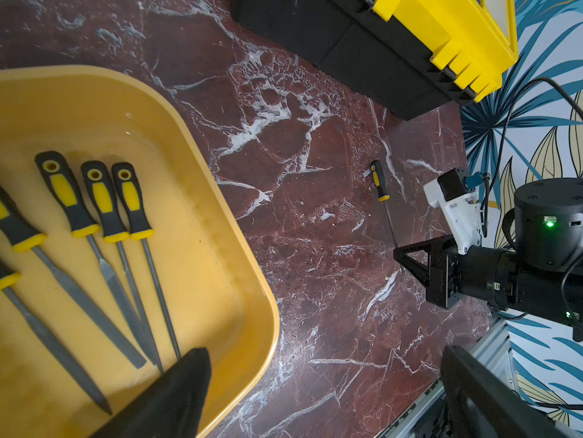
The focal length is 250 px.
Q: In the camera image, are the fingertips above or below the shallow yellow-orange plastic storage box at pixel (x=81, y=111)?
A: below
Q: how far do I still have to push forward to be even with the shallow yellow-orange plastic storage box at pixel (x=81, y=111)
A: 13.5cm
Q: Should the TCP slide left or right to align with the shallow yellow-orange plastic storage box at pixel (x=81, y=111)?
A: left
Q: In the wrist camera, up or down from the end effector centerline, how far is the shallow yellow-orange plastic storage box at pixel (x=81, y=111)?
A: 7.2cm up
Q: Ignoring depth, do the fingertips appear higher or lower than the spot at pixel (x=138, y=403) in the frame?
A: higher
